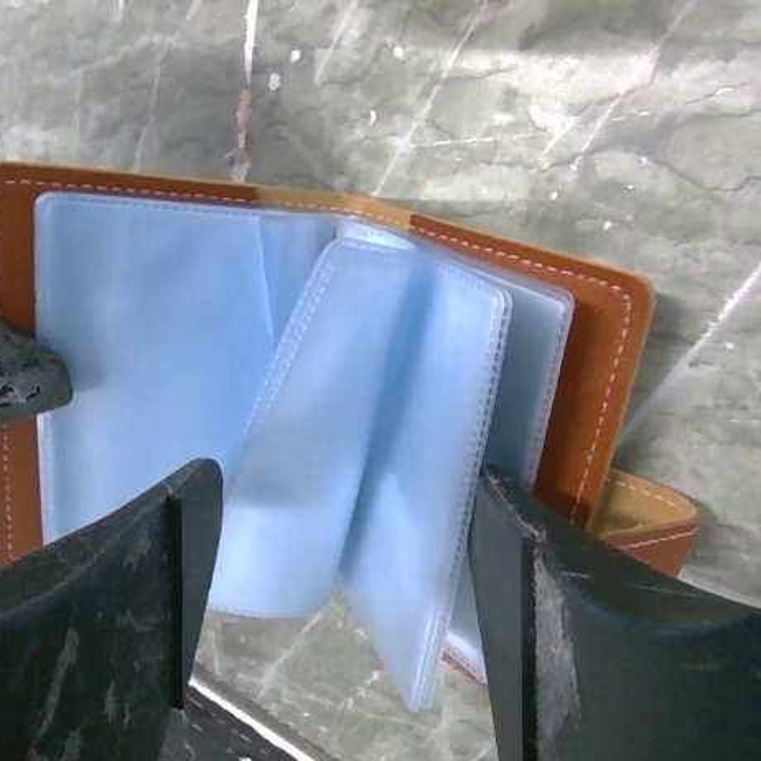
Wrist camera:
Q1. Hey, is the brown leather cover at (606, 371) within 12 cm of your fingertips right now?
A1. yes

